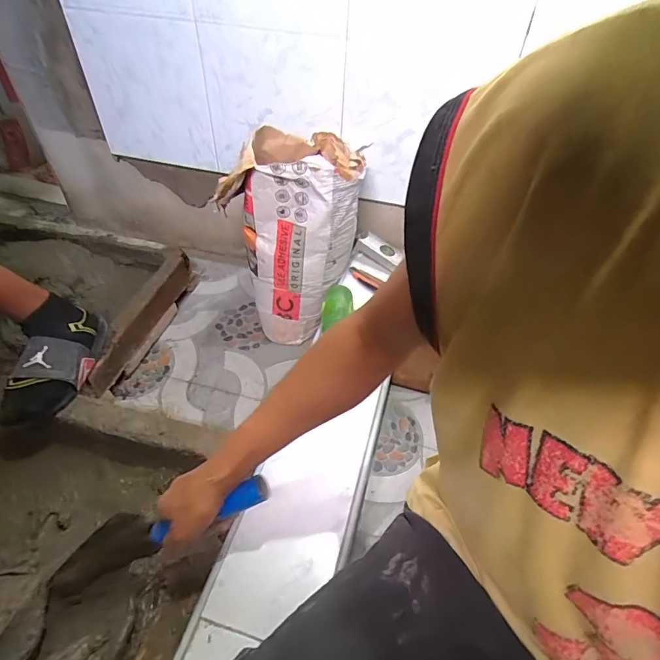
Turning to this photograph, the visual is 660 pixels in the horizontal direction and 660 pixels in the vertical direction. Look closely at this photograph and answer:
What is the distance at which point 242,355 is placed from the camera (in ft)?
3.128

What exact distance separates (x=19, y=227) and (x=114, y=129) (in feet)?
1.174

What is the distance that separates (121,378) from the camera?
88.7 centimetres

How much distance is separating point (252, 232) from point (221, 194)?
0.371ft

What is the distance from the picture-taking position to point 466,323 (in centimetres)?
22.9

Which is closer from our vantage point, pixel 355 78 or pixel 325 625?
pixel 325 625

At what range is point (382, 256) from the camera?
36.91 inches

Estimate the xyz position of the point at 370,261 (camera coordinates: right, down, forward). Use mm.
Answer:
(94, -159, 958)

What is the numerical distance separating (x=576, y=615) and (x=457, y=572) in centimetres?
12.4

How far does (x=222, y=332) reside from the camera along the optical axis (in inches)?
38.95

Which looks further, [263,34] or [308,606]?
[263,34]

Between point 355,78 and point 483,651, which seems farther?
point 355,78

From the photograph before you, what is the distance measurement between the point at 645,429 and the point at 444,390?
12.1 cm

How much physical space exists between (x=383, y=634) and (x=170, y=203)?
1041 mm

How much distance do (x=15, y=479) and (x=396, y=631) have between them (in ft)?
2.180

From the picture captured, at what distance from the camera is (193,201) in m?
1.063

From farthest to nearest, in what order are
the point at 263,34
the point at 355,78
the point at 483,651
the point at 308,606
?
the point at 355,78
the point at 263,34
the point at 308,606
the point at 483,651

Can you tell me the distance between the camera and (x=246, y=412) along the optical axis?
853 mm

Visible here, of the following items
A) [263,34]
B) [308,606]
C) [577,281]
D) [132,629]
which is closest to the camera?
[577,281]

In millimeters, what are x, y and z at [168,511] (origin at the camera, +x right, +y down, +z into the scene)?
(-187, 212, 484)

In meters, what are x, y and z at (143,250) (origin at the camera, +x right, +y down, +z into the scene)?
(-0.452, -0.192, 1.009)

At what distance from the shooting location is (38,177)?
1350 mm

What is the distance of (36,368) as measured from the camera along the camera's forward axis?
683 millimetres
